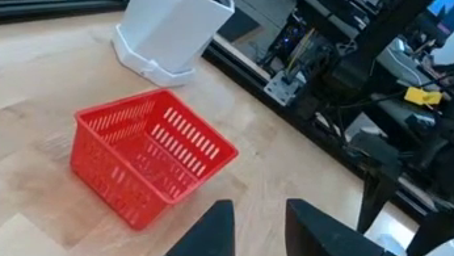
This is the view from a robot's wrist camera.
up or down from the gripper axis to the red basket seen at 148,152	down
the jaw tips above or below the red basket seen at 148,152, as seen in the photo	below
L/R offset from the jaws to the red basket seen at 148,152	left 8.7 cm
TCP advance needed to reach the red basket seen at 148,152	33.8 cm
